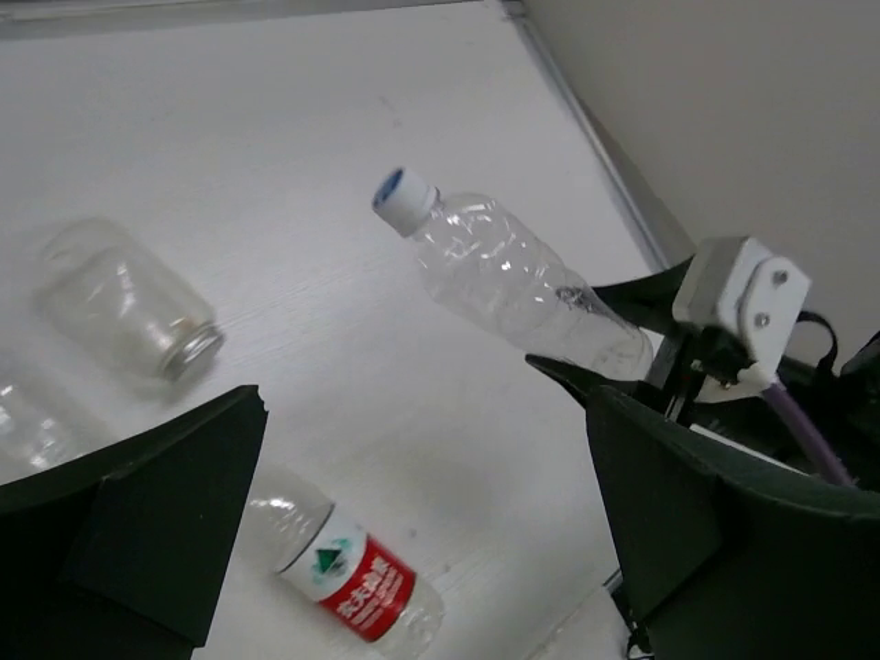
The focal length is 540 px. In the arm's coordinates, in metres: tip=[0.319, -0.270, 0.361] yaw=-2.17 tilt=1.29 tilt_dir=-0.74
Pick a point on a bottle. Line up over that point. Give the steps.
Bottle: pixel (487, 268)
Where the gripper would land: (253, 495)
Error right in the image ≈ 0.080 m
Error up in the image ≈ 0.106 m
Image right, in the arm's axes = (cos(yaw), sin(yaw)) = (cos(-2.17), sin(-2.17)) = (-0.564, -0.826)
Image up, in the arm's axes = (-sin(yaw), cos(yaw)) = (0.826, -0.564)
Move = error right × image right + error up × image up = 0.080 × (-0.564, -0.826) + 0.106 × (0.826, -0.564) = (0.042, -0.126) m
Target = tip + move = (0.319, -0.270) + (0.042, -0.126) = (0.361, -0.396) m
Distance to move = √(0.042² + (-0.126)²) = 0.133 m
Lined up before moving (within 0.02 m)? 0.133 ≥ 0.02, so no
